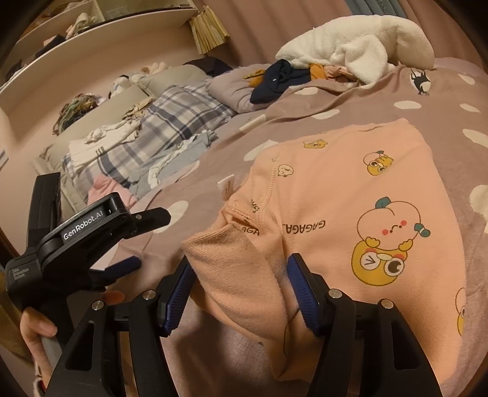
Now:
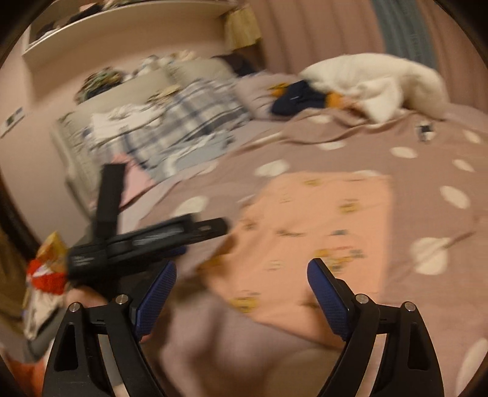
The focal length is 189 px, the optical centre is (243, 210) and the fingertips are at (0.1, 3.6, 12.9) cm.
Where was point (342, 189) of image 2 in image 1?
[358, 143]
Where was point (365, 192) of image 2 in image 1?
[391, 139]
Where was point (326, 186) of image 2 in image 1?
[336, 144]
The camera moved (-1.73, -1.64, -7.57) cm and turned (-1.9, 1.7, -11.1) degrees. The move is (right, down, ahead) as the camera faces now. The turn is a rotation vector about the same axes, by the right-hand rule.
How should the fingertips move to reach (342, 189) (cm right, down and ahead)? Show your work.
Same point in image 1: (358, 143)
Lens distortion: too large to triangulate
Depth ≈ 20.9 cm
Right of the camera ≈ 12.1 cm
Down from the camera ≈ -2.5 cm
From the fingertips = (right, down, depth) - fingertips = (12.1, -2.5, 20.9) - (0.1, 3.6, 12.9) = (12.0, -6.1, 8.0) cm
Between the fingers? no
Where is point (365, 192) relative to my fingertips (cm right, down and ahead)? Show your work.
Same point in image 1: (391, 139)
Lens distortion: too large to triangulate
Depth ≈ 19.5 cm
Right of the camera ≈ 14.8 cm
Down from the camera ≈ -2.2 cm
From the fingertips = (right, down, depth) - fingertips = (14.8, -2.2, 19.5) - (0.1, 3.6, 12.9) = (14.7, -5.8, 6.6) cm
Between the fingers? no
